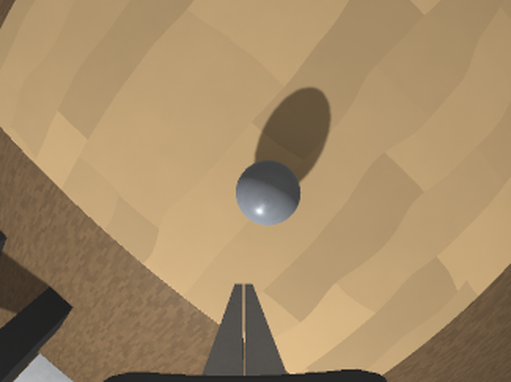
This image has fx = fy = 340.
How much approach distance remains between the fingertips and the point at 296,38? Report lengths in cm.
Around 20.0 cm.

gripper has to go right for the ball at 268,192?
Yes.

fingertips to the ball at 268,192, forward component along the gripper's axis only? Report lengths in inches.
Around 5.1 in.

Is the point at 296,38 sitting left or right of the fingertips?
Right.

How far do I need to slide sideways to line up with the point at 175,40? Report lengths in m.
Left: 0.064 m.

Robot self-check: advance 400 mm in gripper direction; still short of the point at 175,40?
No.

